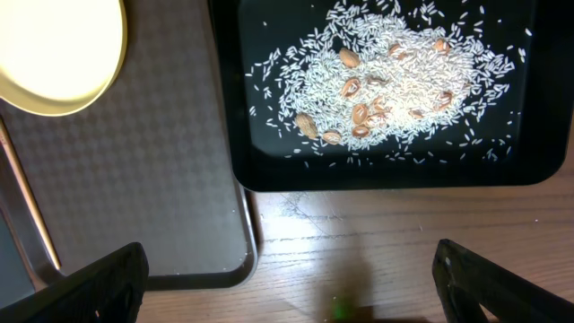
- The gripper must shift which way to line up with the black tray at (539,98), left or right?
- Right
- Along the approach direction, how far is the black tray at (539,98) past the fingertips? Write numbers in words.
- One hundred seventy-three millimetres
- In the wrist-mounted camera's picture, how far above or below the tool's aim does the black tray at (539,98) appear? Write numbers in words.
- Seventeen millimetres up
